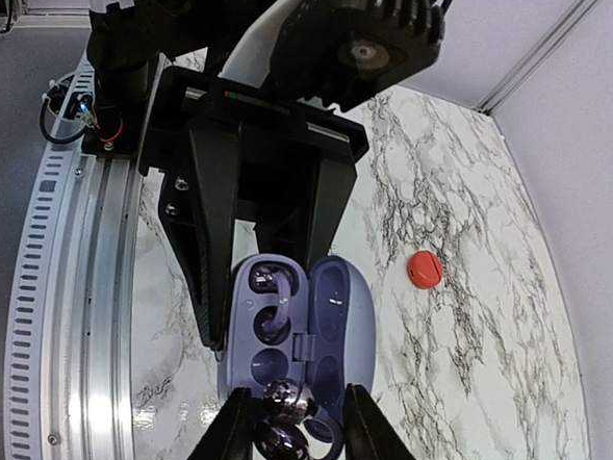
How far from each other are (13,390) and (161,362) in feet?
0.495

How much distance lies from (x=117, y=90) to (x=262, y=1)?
0.875 feet

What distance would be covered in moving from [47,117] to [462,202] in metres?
0.617

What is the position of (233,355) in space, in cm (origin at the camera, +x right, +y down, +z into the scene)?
(-2.3, 4.0, 10.8)

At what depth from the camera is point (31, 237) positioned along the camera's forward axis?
29.0cm

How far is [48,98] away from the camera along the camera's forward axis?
353 mm

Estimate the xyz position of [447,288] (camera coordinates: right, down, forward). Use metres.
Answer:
(0.189, 0.079, 0.455)

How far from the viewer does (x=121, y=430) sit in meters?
0.253

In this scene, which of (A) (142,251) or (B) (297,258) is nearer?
(B) (297,258)

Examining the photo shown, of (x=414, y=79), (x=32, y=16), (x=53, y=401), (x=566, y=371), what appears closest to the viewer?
(x=53, y=401)

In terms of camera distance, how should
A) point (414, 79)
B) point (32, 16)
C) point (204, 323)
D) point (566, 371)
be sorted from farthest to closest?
point (414, 79) → point (566, 371) → point (32, 16) → point (204, 323)

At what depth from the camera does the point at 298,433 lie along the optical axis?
3.54 inches

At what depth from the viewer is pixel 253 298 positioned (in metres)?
0.115

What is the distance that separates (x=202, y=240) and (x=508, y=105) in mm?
860

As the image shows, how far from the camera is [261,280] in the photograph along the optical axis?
0.119 metres

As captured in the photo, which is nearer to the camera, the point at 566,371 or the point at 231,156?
the point at 231,156

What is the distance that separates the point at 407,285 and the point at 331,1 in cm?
39.8

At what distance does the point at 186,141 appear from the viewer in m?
0.121

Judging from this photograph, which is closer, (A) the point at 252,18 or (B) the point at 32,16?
(A) the point at 252,18

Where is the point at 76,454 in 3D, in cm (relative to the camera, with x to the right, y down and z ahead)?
(-19.9, 19.8, 22.6)

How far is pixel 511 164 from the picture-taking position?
2.227 ft

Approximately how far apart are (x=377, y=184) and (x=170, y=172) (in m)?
0.384

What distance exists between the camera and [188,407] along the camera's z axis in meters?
0.285
